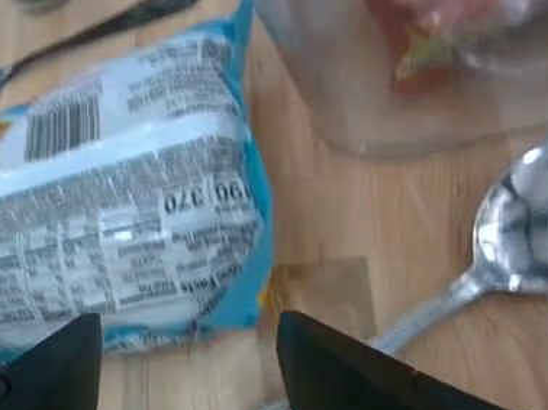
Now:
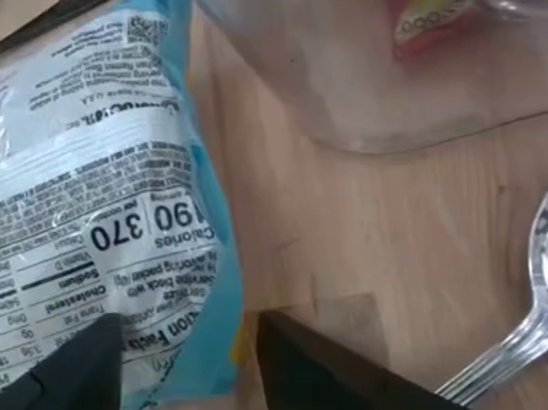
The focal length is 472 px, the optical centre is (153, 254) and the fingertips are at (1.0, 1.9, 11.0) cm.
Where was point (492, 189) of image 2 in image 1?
[453, 187]
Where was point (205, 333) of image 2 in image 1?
[242, 281]
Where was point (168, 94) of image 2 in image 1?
[229, 101]
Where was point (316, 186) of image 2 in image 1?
[328, 176]
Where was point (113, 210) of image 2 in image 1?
[183, 183]
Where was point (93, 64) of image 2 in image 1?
[173, 73]
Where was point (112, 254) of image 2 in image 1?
[177, 215]
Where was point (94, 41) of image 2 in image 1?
[175, 54]
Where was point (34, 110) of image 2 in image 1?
[126, 102]
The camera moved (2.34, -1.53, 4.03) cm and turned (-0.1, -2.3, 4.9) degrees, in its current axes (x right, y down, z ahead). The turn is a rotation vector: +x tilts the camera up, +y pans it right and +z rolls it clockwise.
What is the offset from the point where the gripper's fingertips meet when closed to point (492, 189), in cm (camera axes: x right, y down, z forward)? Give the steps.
Same point in image 1: (453, 187)
Lens distortion: small
Without the rotation = (453, 187) rotated by (0.1, 2.3, -4.9) degrees = (473, 157)
Parallax in y = 157 - 189 = -32 px
Pixels from centre = 157 - 254 = -97 px
Depth = (focal length * move down - pixels from centre * move ahead) / parallax = (472 * (-1.53) - (-97) * 4.03) / (-32) = (-722.16 - (-390.91)) / (-32) = -331.25 / (-32) = 10.4 cm
Right of the camera = (x - centre x) * depth / focal length = (492 - 153) * 10.4 / 472 = 7.5 cm
Down from the camera = (y - centre y) * depth / focal length = (189 - 254) * 10.4 / 472 = -1.4 cm
From the fingertips = (right, down, depth) - fingertips = (7.5, -1.4, 10.4) - (1.0, 1.9, 11.0) = (6.5, -3.3, -0.6) cm
Between the fingers? no
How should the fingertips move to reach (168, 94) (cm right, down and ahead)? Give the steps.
Same point in image 1: (229, 101)
Lens distortion: small
Without the rotation = (229, 101) rotated by (0.1, 2.3, -4.9) degrees = (235, 92)
Parallax in x = 235 - 168 = 67 px
Pixels from centre = 235 - 153 = 82 px
Depth = (focal length * move right - pixels from centre * move ahead) / parallax = (472 * 2.34 - 82 * 4.03) / 67 = (1104.48 - 330.46) / 67 = 774.02 / 67 = 11.6 cm
Right of the camera = (x - centre x) * depth / focal length = (168 - 153) * 11.6 / 472 = 0.4 cm
Down from the camera = (y - centre y) * depth / focal length = (94 - 254) * 11.6 / 472 = -3.9 cm
From the fingertips = (right, down, depth) - fingertips = (0.4, -3.9, 11.6) - (1.0, 1.9, 11.0) = (-0.6, -5.8, 0.6) cm
Between the fingers? no
